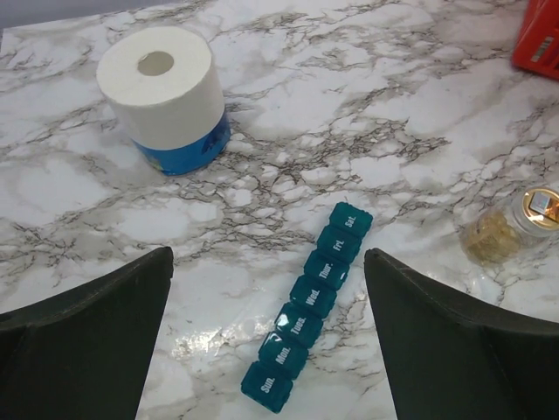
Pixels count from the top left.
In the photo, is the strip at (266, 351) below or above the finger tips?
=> Below
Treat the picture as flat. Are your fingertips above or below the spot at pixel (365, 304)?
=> Above
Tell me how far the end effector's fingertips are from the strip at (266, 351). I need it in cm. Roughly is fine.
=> Approximately 18 centimeters
